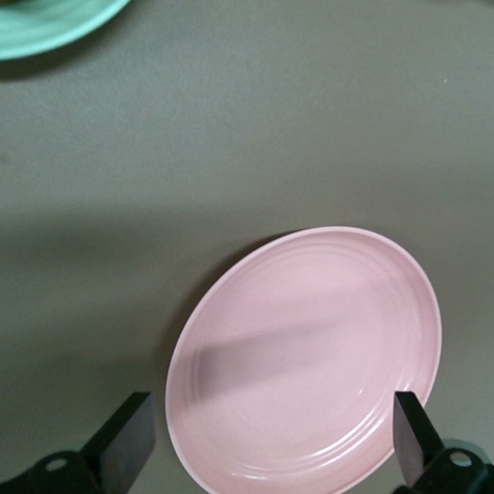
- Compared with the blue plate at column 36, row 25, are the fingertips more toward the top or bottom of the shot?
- Bottom
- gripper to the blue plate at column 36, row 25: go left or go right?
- Left
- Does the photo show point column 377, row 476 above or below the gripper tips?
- Below
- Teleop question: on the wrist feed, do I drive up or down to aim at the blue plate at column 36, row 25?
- Up
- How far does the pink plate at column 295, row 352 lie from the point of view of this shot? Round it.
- Around 28 centimeters
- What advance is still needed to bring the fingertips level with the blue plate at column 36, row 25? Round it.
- Around 3 centimeters
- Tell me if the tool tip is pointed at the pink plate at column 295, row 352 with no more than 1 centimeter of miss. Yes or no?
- No
